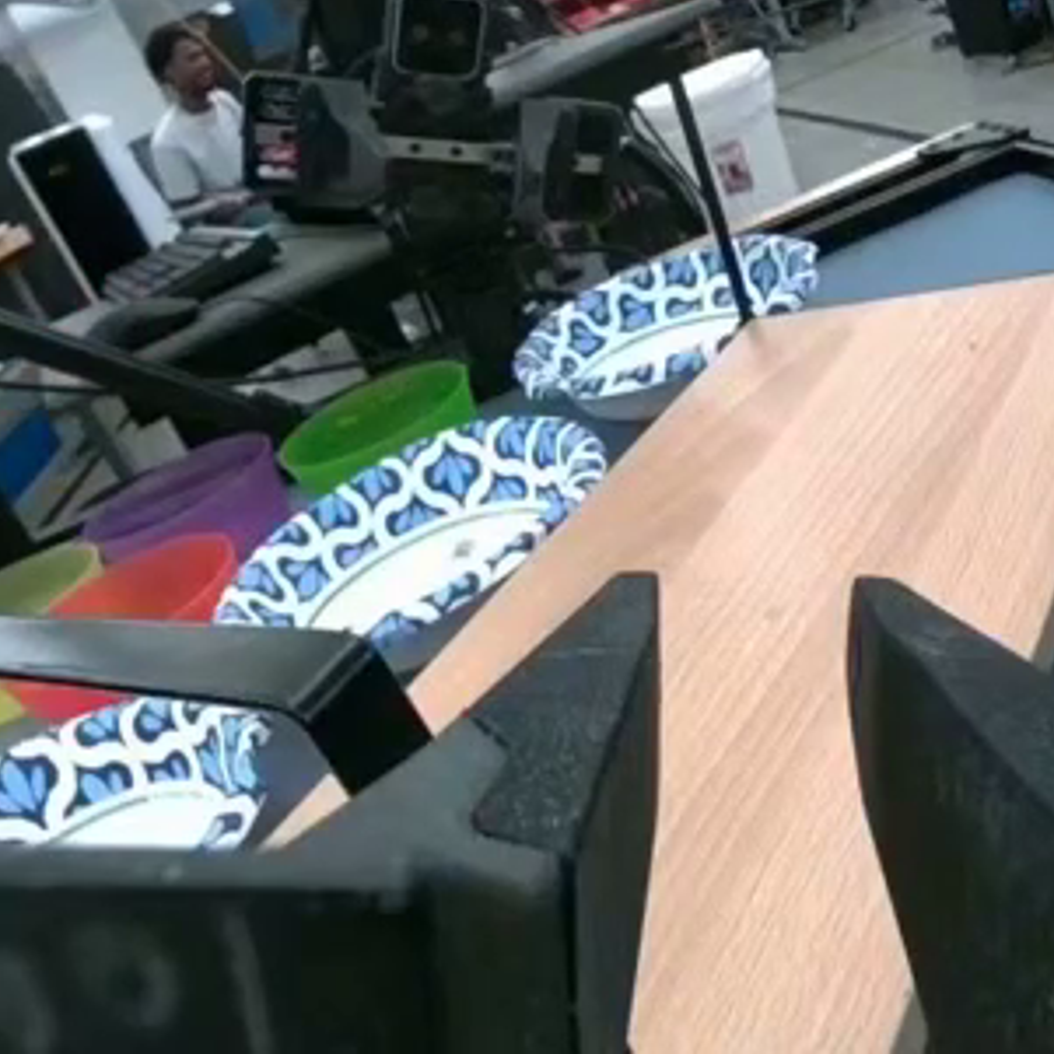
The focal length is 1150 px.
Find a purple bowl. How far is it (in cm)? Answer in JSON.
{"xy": [211, 491], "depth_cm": 70.8}
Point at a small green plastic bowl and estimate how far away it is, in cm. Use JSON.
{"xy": [400, 407], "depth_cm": 71.6}
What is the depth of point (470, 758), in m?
0.070
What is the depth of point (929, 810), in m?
0.081
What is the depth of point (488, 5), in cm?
57.9
